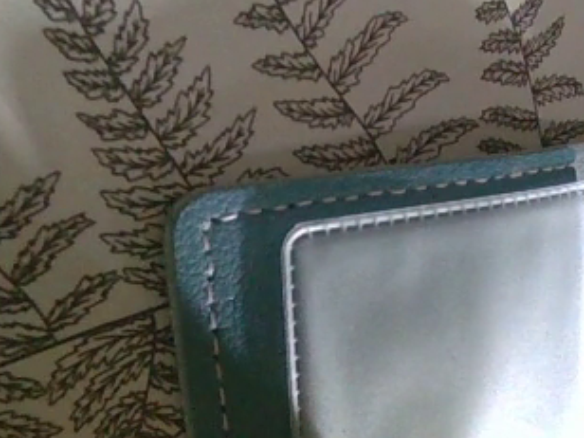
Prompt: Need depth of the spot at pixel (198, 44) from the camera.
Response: Approximately 8.0 centimeters.

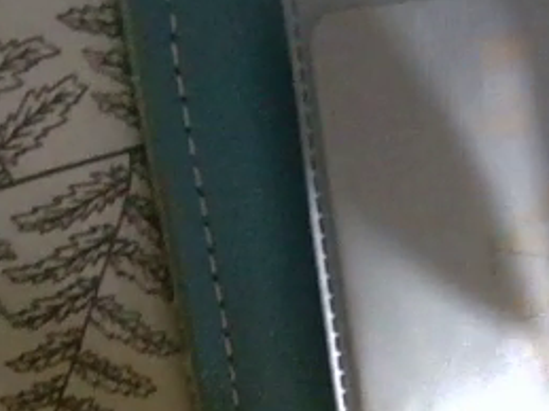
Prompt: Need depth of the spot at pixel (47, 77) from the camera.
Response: Approximately 7.5 centimeters.

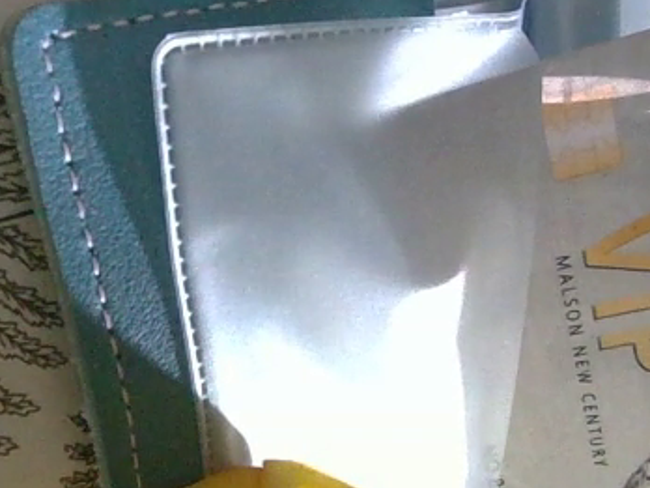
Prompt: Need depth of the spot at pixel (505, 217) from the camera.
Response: Approximately 10.4 centimeters.

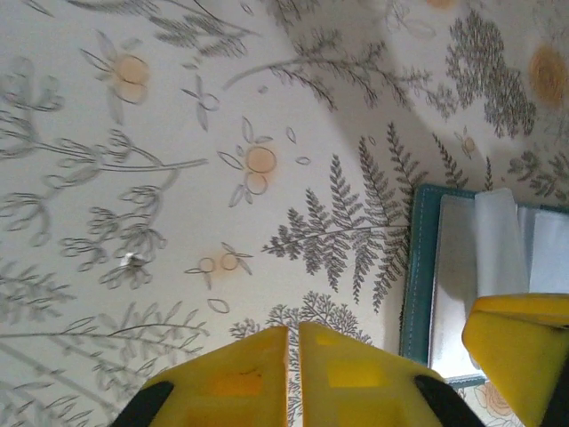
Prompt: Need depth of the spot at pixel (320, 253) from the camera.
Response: Approximately 15.4 centimeters.

